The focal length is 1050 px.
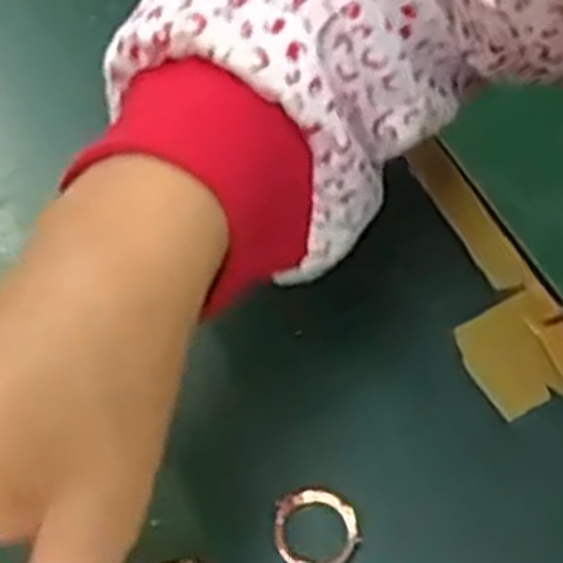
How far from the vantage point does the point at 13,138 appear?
45.9cm

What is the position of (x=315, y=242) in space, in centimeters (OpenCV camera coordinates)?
(1.0, -1.2, 33.4)

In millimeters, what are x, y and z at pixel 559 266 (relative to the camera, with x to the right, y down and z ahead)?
(329, -20, 1294)

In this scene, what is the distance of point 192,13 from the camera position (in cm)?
30.0

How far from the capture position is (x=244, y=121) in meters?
0.30

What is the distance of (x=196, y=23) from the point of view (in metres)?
0.30

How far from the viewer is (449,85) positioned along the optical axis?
0.38 metres

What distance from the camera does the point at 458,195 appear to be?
42.0 cm

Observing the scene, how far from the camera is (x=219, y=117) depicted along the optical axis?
299 mm

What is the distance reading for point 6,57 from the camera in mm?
485

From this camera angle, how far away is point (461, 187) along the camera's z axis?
0.42 m
